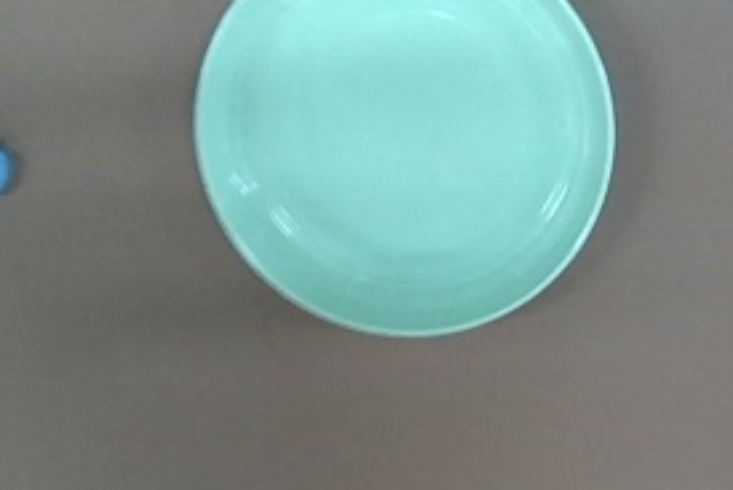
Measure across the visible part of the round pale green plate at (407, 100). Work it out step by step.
True span ~ 19.8 cm
Opposite edges: (196, 129), (613, 129)
Span in the image = 613 - 196 = 417 px
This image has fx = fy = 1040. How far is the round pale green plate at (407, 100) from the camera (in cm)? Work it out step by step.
Distance from the camera = focal length * true span / span in the image = 1040 * 19.8 / 417 = 49.4 cm
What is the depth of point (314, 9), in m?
0.49
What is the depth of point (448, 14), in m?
0.49
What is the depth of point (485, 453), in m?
0.57
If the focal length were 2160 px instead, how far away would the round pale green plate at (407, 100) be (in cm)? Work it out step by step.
Distance from the camera = focal length * true span / span in the image = 2160 * 19.8 / 417 = 102.6 cm
